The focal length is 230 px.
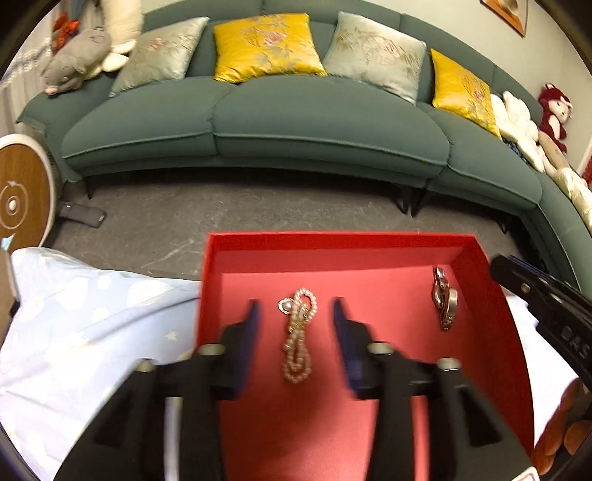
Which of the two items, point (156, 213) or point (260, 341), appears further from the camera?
point (156, 213)

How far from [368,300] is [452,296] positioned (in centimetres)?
8.3

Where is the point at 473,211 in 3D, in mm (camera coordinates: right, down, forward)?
(949, -165, 956)

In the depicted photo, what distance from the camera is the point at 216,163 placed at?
64.8 centimetres

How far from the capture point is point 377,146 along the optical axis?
557 millimetres

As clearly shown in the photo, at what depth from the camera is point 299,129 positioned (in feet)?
1.765

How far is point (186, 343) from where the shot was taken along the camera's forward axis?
5.63 inches

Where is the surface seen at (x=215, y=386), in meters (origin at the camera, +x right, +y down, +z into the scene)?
(-0.027, 0.048, 0.062)

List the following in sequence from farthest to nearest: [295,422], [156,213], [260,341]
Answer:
[156,213]
[260,341]
[295,422]

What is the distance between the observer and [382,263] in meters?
0.193

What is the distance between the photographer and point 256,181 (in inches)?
35.07

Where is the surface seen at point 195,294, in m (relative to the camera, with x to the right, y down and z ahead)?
(-0.080, 0.042, 0.167)

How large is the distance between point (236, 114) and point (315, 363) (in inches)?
23.27

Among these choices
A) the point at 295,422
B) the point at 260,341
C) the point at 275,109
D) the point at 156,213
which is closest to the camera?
the point at 295,422

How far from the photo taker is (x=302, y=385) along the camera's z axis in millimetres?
134

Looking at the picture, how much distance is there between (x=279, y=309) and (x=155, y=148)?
640mm

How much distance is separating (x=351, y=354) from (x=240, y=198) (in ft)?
2.634

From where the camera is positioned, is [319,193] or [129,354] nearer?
[129,354]

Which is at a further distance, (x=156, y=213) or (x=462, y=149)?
(x=156, y=213)

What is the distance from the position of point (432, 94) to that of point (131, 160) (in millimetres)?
1272

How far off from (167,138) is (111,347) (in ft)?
1.927

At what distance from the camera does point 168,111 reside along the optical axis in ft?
1.688

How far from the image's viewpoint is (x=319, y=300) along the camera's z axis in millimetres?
176
